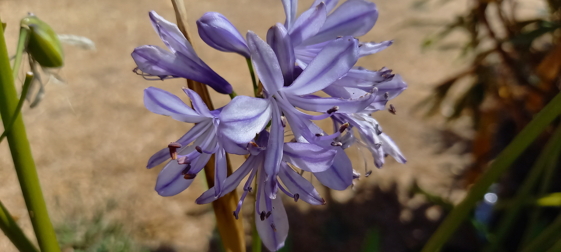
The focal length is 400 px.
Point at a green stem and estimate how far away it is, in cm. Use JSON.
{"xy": [19, 51], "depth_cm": 14.9}
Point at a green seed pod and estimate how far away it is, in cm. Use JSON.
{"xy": [43, 42], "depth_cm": 16.3}
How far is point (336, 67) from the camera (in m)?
0.130
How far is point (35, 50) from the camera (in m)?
0.163
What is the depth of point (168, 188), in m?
0.149
